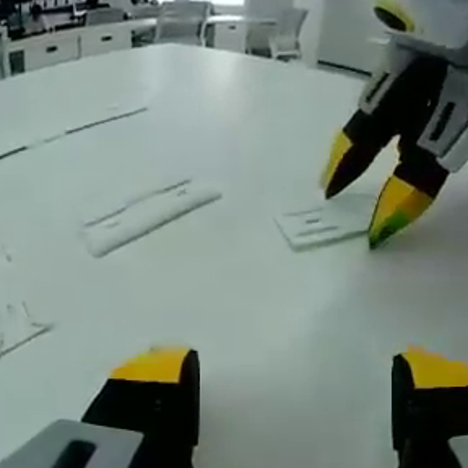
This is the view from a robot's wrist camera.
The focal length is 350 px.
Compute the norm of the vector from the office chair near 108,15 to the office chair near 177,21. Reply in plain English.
They're about 68.2 in apart.
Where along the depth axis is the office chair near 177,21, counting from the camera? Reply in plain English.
Its depth is about 88.8 in.
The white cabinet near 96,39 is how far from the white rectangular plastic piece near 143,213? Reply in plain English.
It's about 91.6 in.
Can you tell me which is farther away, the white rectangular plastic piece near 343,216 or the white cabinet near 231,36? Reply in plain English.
The white cabinet lies farther out.
